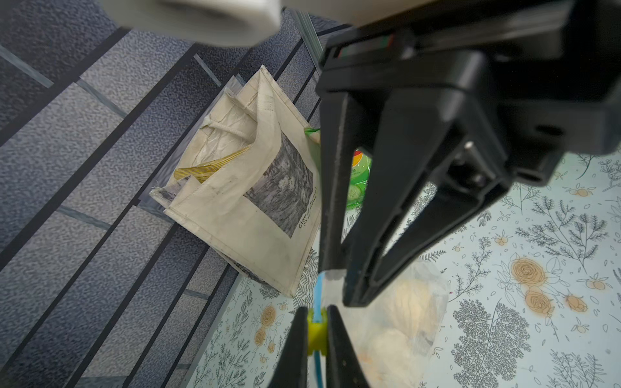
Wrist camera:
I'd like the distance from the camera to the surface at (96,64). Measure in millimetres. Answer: ~356 mm
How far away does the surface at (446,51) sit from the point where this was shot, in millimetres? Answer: ~66 mm
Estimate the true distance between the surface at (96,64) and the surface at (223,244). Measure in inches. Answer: ~13.5 in
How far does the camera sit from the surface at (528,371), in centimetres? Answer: ~28.7 cm
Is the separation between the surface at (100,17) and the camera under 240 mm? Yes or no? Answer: No
